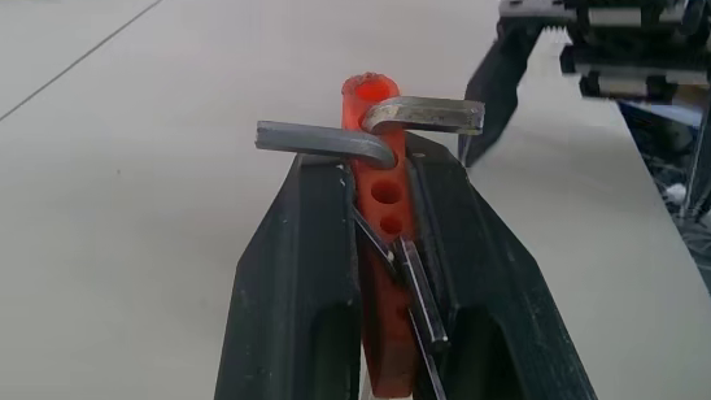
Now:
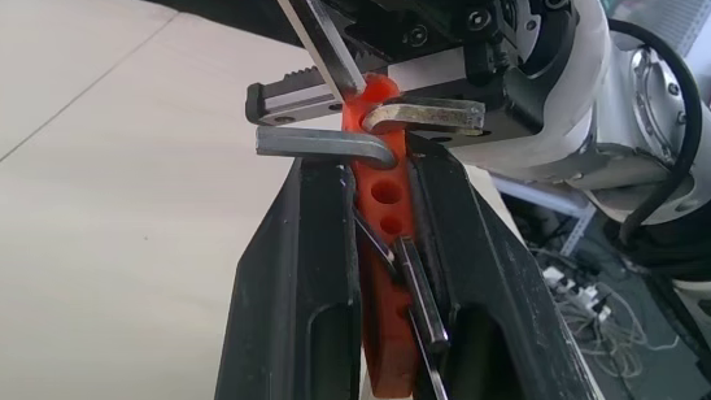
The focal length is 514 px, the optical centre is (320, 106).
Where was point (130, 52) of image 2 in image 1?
out of view
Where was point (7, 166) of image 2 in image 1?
[142, 22]
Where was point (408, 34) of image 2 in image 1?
moved
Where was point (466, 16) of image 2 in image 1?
moved
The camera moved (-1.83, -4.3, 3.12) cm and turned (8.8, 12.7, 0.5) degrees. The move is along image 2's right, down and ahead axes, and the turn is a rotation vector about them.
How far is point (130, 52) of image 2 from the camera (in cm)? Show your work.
Same point in image 1: out of view, so can't triangulate
Estimated depth ≈ 52.5 cm
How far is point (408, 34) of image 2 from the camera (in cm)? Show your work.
Same point in image 1: it moved, so can't triangulate
Estimated depth ≈ 10.2 cm
